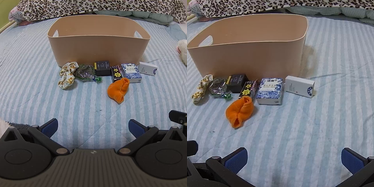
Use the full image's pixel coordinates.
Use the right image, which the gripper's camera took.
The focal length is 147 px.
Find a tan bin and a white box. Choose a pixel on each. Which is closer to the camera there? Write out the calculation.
Tan bin: at (250, 51), depth: about 25.2 cm
White box: at (300, 86), depth: about 28.5 cm
Depths: 25.2 < 28.5
Answer: tan bin
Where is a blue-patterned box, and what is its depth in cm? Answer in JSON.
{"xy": [270, 91], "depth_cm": 27.9}
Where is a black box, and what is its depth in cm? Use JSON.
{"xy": [237, 82], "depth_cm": 28.9}
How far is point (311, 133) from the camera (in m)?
0.251
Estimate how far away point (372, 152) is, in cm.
22.9
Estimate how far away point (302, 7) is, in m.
0.618
